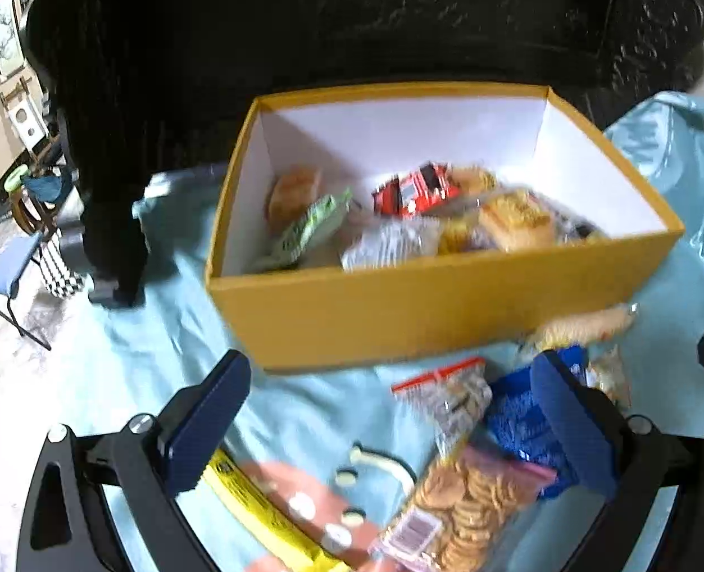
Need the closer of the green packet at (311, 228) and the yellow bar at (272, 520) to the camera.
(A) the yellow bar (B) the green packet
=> A
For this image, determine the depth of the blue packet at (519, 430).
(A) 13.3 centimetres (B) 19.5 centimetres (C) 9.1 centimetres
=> B
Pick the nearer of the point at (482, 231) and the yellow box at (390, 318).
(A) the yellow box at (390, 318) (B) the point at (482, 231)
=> A
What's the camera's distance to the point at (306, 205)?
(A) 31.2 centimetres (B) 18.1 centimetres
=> A
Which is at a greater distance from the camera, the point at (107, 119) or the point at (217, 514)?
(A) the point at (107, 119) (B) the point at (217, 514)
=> A
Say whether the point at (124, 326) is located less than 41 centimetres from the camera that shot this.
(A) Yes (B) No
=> A
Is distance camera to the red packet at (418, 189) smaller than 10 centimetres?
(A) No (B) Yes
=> A
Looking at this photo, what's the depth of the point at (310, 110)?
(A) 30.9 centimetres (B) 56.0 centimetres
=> A
